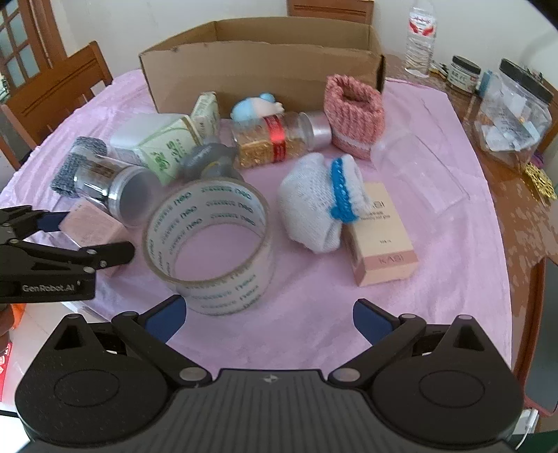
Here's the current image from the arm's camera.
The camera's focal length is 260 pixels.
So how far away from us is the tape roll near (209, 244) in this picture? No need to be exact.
20 centimetres
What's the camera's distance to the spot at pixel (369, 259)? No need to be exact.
15 centimetres
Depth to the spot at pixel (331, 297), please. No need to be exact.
17 centimetres
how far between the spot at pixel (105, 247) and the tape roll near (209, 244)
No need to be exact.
8 centimetres
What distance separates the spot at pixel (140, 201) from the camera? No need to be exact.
20 centimetres
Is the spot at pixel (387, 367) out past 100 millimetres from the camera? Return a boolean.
False
